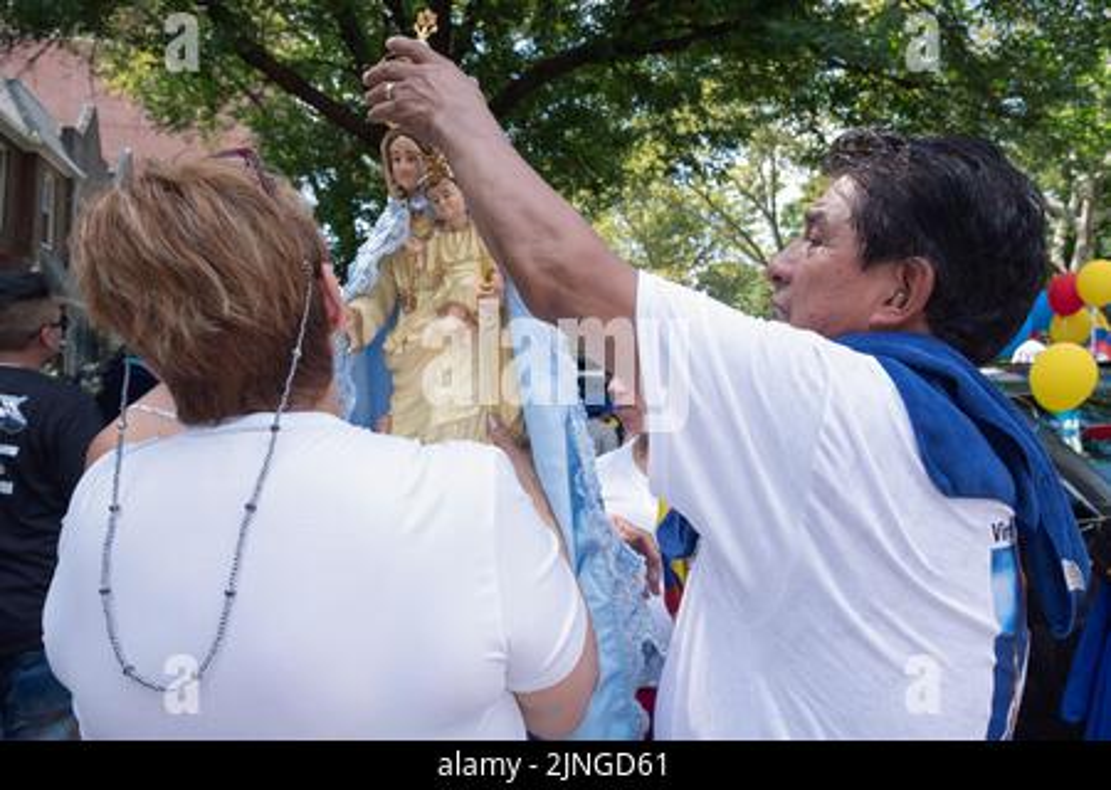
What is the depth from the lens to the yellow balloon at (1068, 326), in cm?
405.5
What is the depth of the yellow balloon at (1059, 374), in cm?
326.8
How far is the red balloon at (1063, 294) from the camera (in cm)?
398.2
